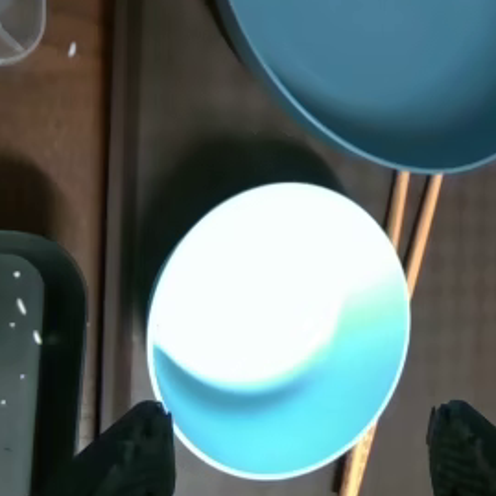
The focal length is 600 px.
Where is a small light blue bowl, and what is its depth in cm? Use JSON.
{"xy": [279, 303], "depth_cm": 28.6}
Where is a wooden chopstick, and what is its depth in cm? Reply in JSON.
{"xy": [401, 188], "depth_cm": 32.2}
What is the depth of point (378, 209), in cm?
32.1
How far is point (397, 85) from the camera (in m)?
0.318
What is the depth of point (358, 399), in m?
0.268
